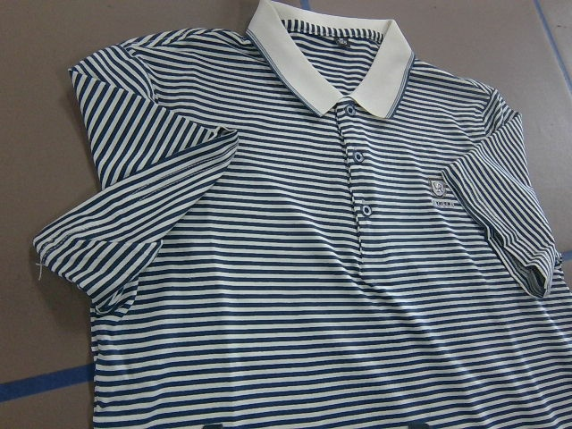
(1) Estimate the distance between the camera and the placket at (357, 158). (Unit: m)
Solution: 0.377 m
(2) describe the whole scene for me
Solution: a navy and white striped polo shirt is spread out on a brownish surface, with its pale collar toward the top and one sleeve folded over on the left. there's a small badge on the chest, and strips of blue show on the surface around it.
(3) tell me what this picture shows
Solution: it shows a striped short-sleeved polo shirt with an off-white collar laid out on a brown surface with blue lines.
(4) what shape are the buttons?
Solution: round
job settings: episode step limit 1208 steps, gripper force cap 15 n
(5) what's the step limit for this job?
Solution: 1208 steps
